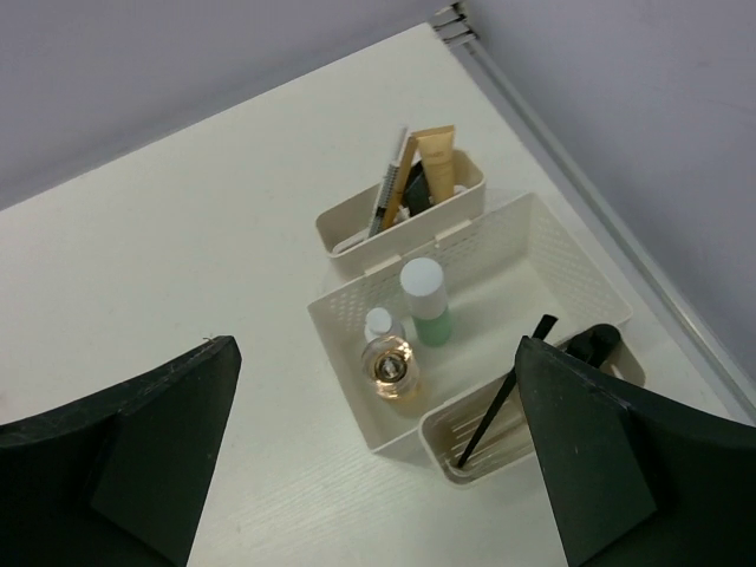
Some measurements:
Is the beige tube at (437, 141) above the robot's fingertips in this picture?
Yes
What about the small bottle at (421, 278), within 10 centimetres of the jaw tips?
No
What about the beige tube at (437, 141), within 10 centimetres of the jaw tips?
No
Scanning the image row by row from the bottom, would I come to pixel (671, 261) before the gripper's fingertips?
No
